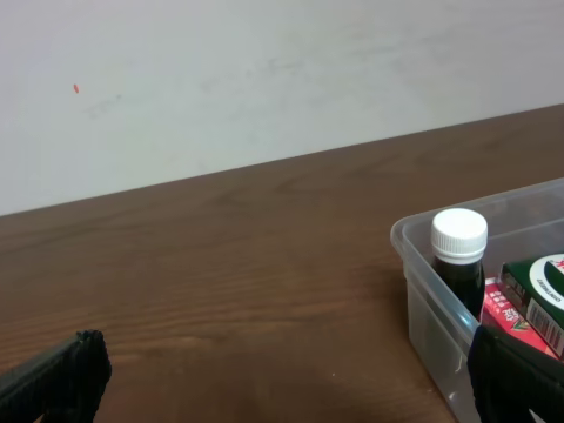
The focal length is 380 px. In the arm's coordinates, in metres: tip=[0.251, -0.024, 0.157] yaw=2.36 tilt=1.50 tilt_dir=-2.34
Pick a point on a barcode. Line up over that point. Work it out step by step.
Barcode: pixel (546, 327)
Going straight down, the gripper lands: below the image
Gap right in the image: about 0.144 m
Gap up in the image: about 0.093 m
Image right, in the arm's axes = (cos(yaw), sin(yaw)) = (cos(2.36), sin(2.36)) = (-0.710, 0.704)
Image up, in the arm's axes = (-sin(yaw), cos(yaw)) = (-0.704, -0.710)
Move = gap right * image right + gap up * image up = 0.144 * (-0.710, 0.704) + 0.093 * (-0.704, -0.710) = (-0.168, 0.035) m
New position = tip + move = (0.251, -0.024) + (-0.168, 0.035) = (0.083, 0.011) m
Length of the move = sqrt((-0.168)^2 + 0.035^2) = 0.172 m
Lined up before the move (within 0.02 m)? 0.172 >= 0.02, so no
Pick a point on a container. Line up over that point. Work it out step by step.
Container: pixel (549, 217)
Going straight down, the gripper lands: below the image
Gap right in the image: about 0.186 m
Gap up in the image: about 0.170 m
Image right, in the arm's axes = (cos(yaw), sin(yaw)) = (cos(2.36), sin(2.36)) = (-0.710, 0.704)
Image up, in the arm's axes = (-sin(yaw), cos(yaw)) = (-0.704, -0.710)
Move = gap right * image right + gap up * image up = 0.186 * (-0.710, 0.704) + 0.170 * (-0.704, -0.710) = (-0.252, 0.010) m
New position = tip + move = (0.251, -0.024) + (-0.252, 0.010) = (-0.001, -0.014) m
Length of the move = sqrt((-0.252)^2 + 0.010^2) = 0.252 m
Lined up before the move (within 0.02 m)? 0.252 >= 0.02, so no
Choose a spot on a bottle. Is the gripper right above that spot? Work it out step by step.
Bottle: pixel (460, 223)
Going straight down, the gripper lands: below the image
Gap right in the image: about 0.097 m
Gap up in the image: about 0.118 m
Image right, in the arm's axes = (cos(yaw), sin(yaw)) = (cos(2.36), sin(2.36)) = (-0.710, 0.704)
Image up, in the arm's axes = (-sin(yaw), cos(yaw)) = (-0.704, -0.710)
Move = gap right * image right + gap up * image up = 0.097 * (-0.710, 0.704) + 0.118 * (-0.704, -0.710) = (-0.152, -0.015) m
New position = tip + move = (0.251, -0.024) + (-0.152, -0.015) = (0.099, -0.039) m
Length of the move = sqrt((-0.152)^2 + (-0.015)^2) = 0.153 m
Lined up (within 0.02 m)? 0.153 >= 0.02, so no
